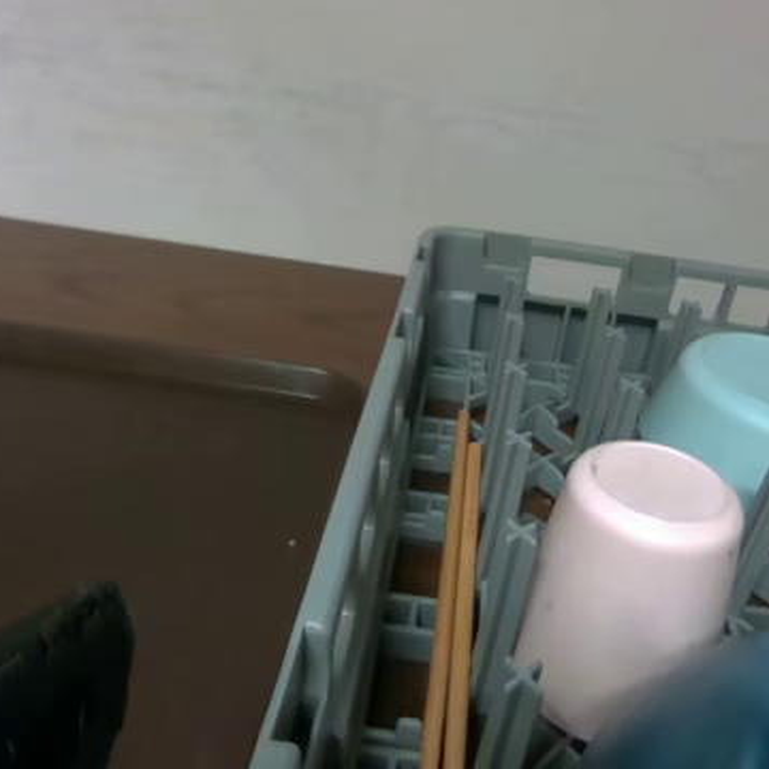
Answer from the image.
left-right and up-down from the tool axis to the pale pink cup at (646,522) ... 0.056 m right, then 0.053 m down
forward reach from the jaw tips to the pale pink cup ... 0.099 m
